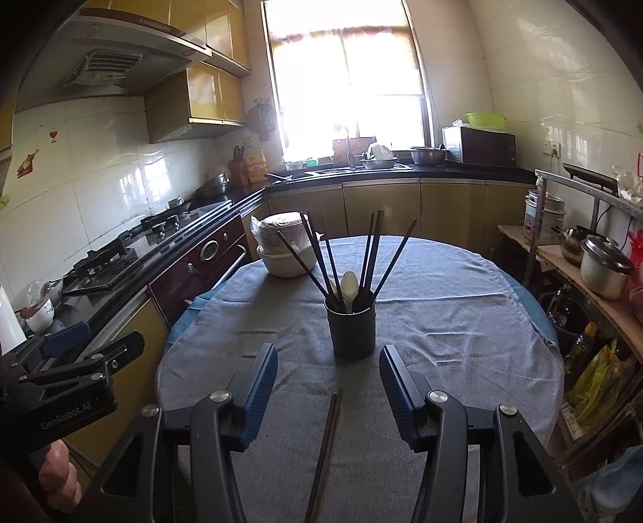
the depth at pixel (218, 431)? Approximately 6.2 centimeters.
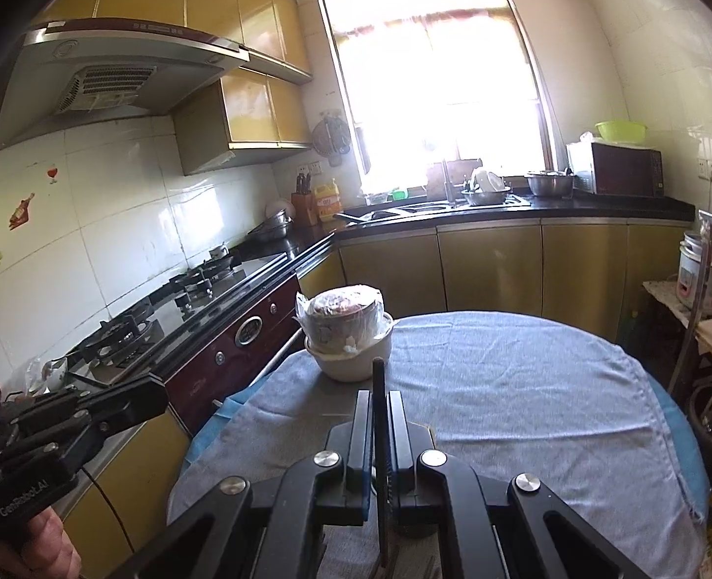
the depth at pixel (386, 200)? Approximately 176.1 centimeters.
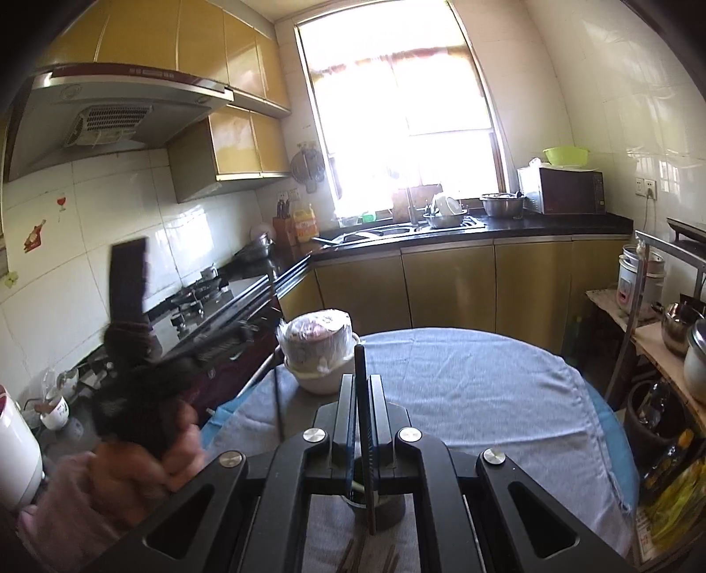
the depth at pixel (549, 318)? Approximately 113.2 centimeters.
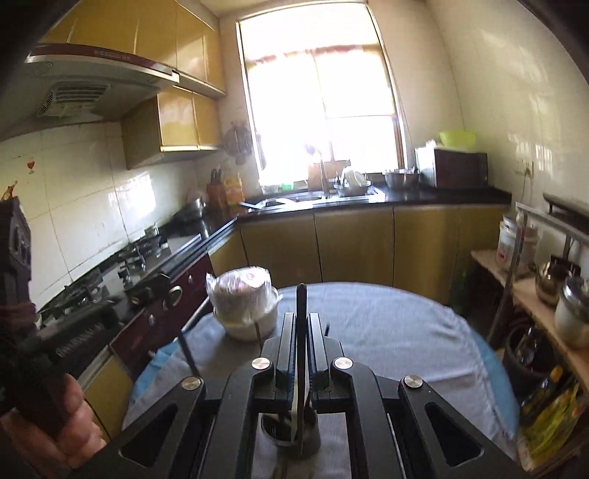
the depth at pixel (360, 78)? Approximately 129.0 centimeters.
